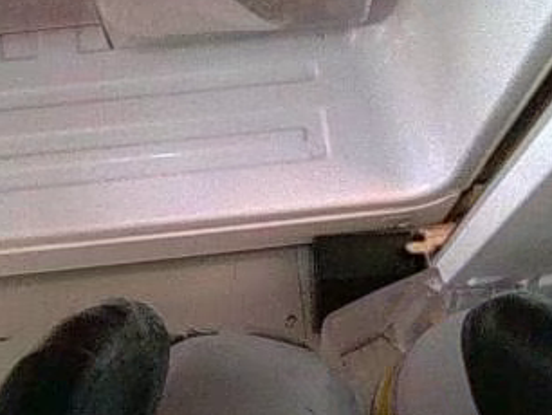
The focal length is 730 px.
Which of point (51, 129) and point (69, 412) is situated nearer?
point (69, 412)

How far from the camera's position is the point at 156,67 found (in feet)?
1.403

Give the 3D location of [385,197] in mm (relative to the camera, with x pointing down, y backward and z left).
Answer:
(-6, -446, -66)

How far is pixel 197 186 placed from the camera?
1.474 ft

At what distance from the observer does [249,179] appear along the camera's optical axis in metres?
0.454

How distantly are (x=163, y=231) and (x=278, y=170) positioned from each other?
8.3 centimetres

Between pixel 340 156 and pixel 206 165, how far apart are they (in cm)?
8.1

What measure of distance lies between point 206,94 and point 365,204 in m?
0.116

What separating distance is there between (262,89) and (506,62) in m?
0.141

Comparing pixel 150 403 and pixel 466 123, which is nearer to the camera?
pixel 150 403

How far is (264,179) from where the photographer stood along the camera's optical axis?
454 mm

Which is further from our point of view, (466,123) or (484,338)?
(466,123)

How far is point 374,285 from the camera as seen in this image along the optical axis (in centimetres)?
47.4

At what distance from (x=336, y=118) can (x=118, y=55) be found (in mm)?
131

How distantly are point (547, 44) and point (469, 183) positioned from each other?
0.135 meters

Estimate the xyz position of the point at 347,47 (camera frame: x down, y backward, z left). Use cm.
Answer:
(-9.2, -43.3, -4.1)

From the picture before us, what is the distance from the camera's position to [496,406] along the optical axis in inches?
3.61

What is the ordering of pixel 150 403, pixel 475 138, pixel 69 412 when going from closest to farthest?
1. pixel 69 412
2. pixel 150 403
3. pixel 475 138

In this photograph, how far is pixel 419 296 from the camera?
0.450 m

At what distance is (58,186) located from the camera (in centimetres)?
44.3

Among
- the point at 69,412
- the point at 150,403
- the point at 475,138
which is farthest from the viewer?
the point at 475,138

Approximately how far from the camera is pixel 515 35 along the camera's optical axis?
12.88 inches

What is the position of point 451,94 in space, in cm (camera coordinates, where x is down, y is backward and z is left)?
(-6.1, -40.4, -9.6)
